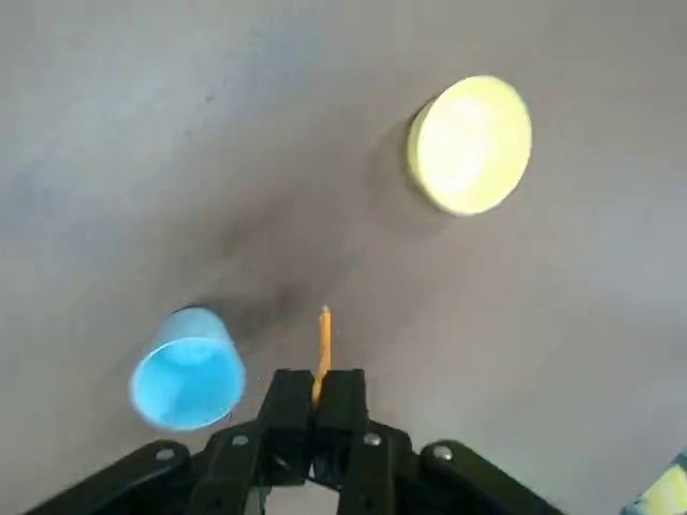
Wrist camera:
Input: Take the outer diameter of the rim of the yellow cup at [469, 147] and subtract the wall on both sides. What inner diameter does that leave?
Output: 112 mm.
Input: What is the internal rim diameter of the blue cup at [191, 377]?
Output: 67 mm.
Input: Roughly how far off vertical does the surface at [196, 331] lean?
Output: 5°.
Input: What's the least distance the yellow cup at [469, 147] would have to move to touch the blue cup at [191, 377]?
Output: 204 mm.
